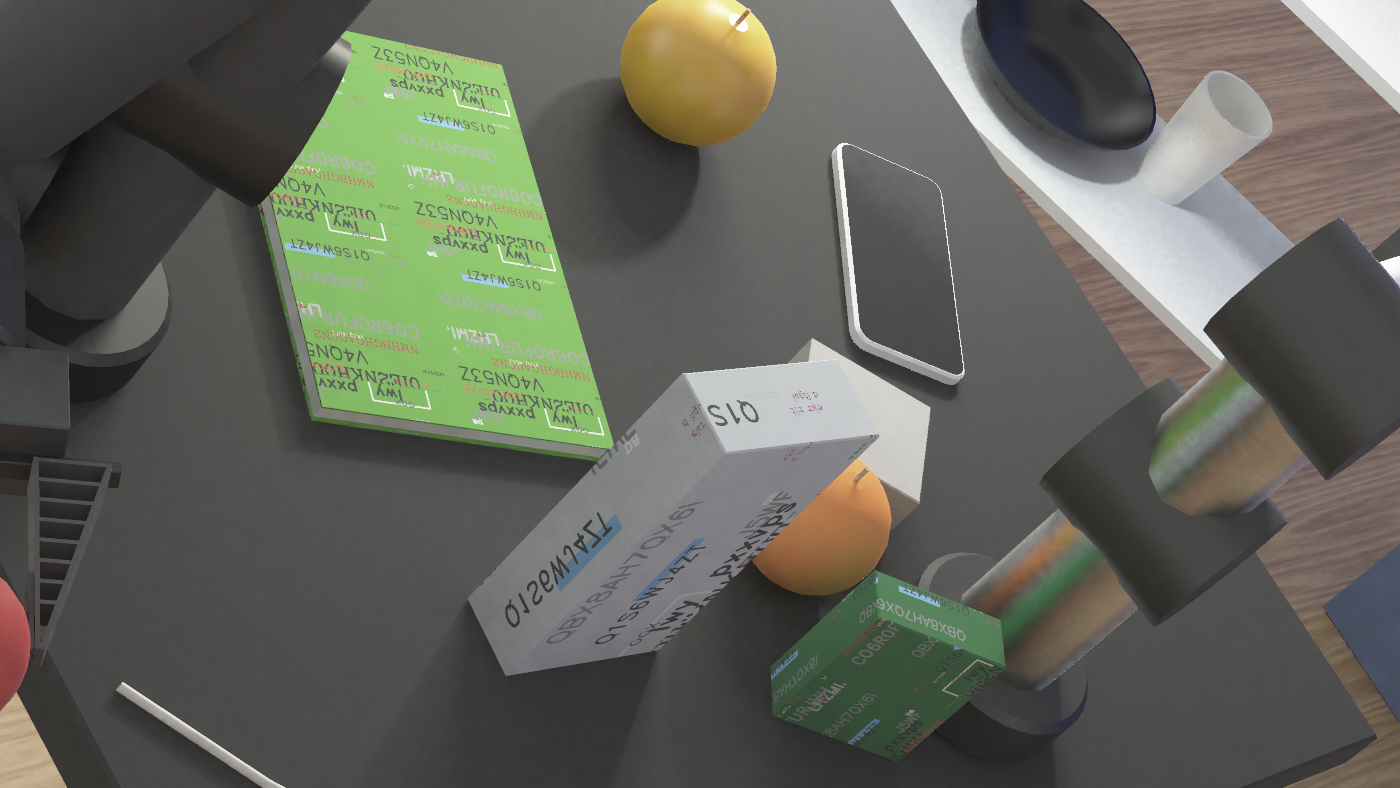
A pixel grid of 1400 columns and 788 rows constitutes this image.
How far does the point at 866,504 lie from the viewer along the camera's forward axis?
1.721 metres

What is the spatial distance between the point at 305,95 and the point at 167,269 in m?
0.219

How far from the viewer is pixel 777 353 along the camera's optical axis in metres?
1.861

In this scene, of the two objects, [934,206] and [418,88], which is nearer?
[418,88]

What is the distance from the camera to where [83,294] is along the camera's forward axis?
1.533 m

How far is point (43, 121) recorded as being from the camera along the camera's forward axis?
4.703 feet

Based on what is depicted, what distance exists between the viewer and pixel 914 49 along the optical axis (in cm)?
209.9

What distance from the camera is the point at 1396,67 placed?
101.85 inches

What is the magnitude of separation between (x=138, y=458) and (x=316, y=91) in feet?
0.676

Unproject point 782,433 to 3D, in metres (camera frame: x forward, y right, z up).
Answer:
(1.533, 0.035, -0.017)

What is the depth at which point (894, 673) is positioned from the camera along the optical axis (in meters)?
1.676

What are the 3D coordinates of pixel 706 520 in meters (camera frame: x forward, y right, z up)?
(1.562, 0.003, -0.054)

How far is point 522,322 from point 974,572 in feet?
0.838

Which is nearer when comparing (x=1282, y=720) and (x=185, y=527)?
(x=185, y=527)

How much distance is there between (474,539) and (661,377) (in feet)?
0.594

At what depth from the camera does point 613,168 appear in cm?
187.4

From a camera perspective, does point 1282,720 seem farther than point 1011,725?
Yes
